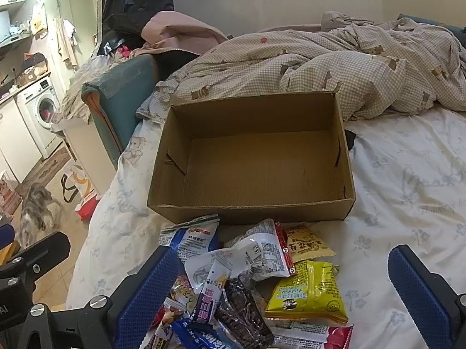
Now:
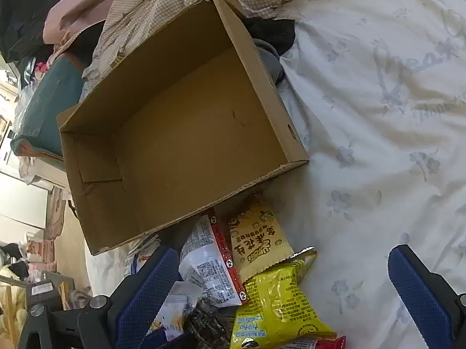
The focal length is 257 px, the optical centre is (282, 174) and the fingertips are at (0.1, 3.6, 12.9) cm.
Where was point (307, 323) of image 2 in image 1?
[335, 299]
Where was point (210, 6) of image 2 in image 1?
[331, 99]
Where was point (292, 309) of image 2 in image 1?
[328, 285]
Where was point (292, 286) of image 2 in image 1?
[331, 272]
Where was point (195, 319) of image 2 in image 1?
[232, 286]
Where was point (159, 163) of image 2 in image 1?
[230, 178]
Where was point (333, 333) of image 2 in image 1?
[346, 318]
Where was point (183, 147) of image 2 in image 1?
[256, 177]
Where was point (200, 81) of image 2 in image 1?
[289, 141]
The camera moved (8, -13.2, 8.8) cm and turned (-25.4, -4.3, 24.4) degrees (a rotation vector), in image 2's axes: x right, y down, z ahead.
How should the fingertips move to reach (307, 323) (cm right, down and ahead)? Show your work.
Same point in image 1: (335, 299)
Lens distortion: noticeable, but triangulation still works here
Without the rotation = (335, 299) rotated by (25.4, 4.3, -24.4) degrees = (371, 147)
Shift in y = 147 - 323 = -176 px
Pixels from centre = 147 - 174 = -27 px
Depth = (focal length × move down - pixels from centre × move ahead) / shift = (257 × (-13.2) - (-27) × 8.8) / (-176) = (-3392.4 - (-237.6)) / (-176) = -3154.8 / (-176) = 17.9 cm
Right of the camera ≈ 2.0 cm
Down from the camera ≈ 11.9 cm
From the fingertips = (right, down, depth) - fingertips = (2.0, 11.9, 17.9) - (0.1, 3.6, 12.9) = (1.9, 8.3, 5.0) cm
Between the fingers? no
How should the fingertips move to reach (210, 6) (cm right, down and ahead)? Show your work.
Same point in image 1: (331, 99)
Lens distortion: too large to triangulate
Estimated depth ≈ 20.4 cm
Right of the camera ≈ -7.1 cm
Down from the camera ≈ -16.5 cm
From the fingertips = (right, down, depth) - fingertips = (-7.1, -16.5, 20.4) - (0.1, 3.6, 12.9) = (-7.2, -20.1, 7.5) cm
Between the fingers? no
